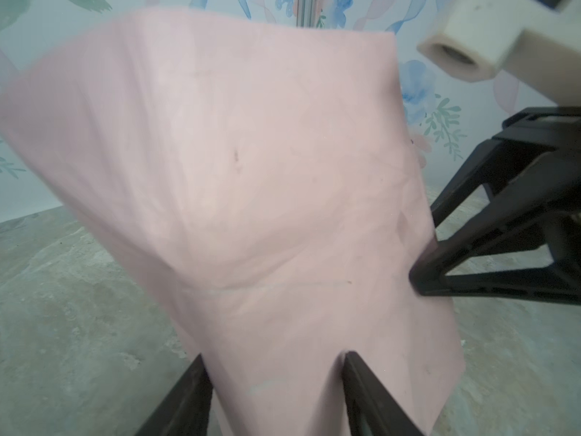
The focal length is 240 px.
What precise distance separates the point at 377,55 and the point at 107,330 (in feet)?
0.940

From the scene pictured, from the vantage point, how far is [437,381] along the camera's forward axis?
0.145 meters

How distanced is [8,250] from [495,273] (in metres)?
0.485

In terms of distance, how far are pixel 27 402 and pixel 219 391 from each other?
7.98 inches

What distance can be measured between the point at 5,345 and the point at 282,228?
0.285 m

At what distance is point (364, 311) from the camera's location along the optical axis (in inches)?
4.19

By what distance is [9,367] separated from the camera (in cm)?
18.3

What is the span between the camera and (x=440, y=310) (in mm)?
151

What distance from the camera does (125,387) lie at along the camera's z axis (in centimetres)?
17.9

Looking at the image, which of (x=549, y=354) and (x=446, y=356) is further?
(x=549, y=354)

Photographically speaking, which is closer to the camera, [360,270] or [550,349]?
[360,270]

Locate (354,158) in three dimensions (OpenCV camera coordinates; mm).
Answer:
(28, -24, 108)

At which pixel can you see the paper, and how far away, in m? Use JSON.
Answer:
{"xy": [240, 170], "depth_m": 0.071}

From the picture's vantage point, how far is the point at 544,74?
11.1 cm

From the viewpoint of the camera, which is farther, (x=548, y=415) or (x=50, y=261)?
(x=50, y=261)

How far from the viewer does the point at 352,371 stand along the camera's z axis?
8.0cm

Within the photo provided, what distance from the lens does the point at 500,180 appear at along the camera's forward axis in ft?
0.490

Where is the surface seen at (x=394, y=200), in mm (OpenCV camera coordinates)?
(53, -8, 128)
